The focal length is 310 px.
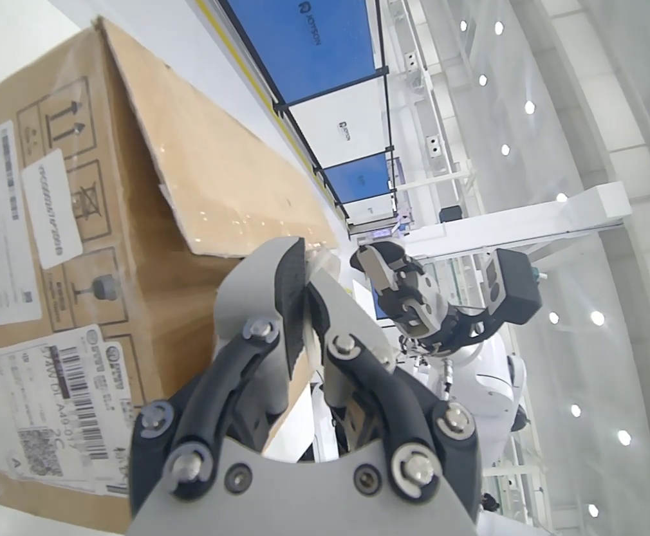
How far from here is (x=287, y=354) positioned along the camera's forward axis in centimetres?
10.4

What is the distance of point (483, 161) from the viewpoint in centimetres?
635.3

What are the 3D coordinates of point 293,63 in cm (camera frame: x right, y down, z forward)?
(-26.4, -174.6, 252.9)

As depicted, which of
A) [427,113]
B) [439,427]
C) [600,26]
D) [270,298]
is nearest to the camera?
[439,427]

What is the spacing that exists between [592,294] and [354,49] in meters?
5.393

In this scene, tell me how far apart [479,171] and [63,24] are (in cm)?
722.1

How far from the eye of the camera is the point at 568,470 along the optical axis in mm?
5544

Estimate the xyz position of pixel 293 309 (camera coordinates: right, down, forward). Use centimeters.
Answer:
(-1.1, 1.5, 11.0)

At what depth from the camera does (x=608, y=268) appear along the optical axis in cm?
482.0

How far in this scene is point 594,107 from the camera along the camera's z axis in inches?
169.80

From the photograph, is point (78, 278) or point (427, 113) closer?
point (78, 278)

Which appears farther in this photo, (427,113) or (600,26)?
(427,113)

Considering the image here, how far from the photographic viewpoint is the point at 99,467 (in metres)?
0.134

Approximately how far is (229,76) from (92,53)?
94.76 inches

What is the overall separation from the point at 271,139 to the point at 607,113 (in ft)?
16.019

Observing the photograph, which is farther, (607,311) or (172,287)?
(607,311)

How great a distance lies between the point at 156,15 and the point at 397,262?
1802 mm

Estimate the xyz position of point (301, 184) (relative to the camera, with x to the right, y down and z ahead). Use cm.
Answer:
(-2.9, -10.3, 37.8)

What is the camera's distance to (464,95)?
6386 millimetres

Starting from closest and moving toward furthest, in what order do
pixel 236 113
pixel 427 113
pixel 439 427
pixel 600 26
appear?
pixel 439 427 → pixel 236 113 → pixel 600 26 → pixel 427 113

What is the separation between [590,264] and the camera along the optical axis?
5.122 metres

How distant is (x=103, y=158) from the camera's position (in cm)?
12.0

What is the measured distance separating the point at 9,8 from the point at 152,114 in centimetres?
25.4
